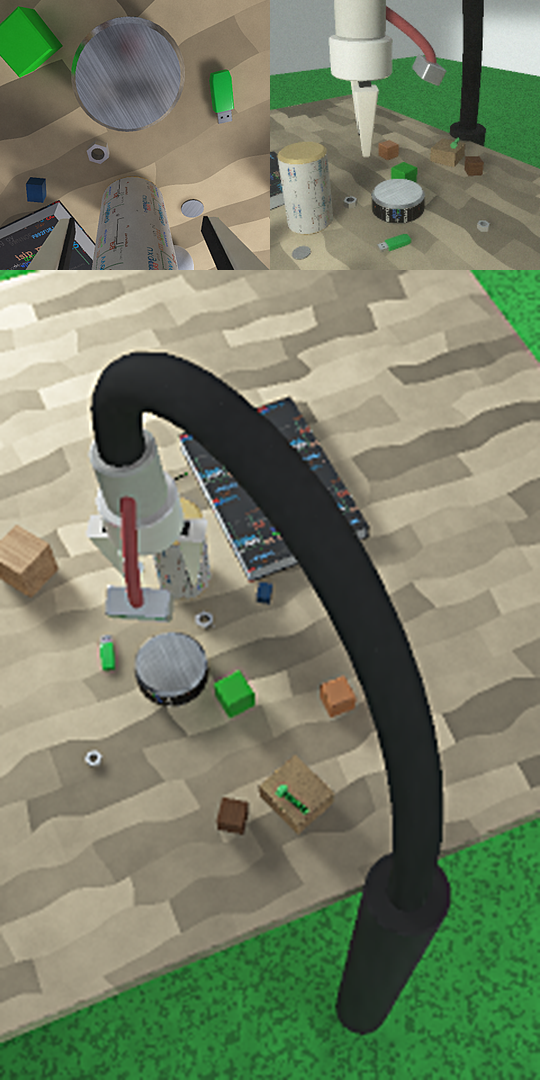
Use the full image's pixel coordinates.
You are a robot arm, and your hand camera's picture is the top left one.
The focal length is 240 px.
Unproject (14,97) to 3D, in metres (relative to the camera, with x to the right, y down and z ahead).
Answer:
(-0.111, -0.035, 0.215)

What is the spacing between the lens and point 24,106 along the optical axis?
0.717 feet

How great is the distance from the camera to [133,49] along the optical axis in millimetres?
169

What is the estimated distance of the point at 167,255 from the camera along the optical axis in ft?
0.576

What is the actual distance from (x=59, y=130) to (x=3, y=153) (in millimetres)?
67

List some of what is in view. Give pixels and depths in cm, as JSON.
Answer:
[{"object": "can", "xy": [133, 238], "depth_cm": 17.6}, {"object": "plug", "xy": [222, 95], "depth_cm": 21.2}, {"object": "cube", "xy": [24, 41], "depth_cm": 16.4}, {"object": "block", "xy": [36, 189], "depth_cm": 24.2}, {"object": "nut", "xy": [98, 157], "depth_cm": 23.8}, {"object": "coin", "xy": [192, 208], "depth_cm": 27.0}]

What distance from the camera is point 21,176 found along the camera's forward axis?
0.250 meters

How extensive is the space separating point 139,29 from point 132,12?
1.47 inches

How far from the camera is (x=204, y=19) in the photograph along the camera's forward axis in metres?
0.195

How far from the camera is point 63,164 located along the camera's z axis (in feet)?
0.805

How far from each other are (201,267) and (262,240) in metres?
0.079

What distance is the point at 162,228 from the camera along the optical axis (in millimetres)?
197

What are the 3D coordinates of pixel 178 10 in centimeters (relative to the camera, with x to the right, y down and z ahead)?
(3.4, -9.7, 19.2)

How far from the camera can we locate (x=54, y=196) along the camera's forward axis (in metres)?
0.262
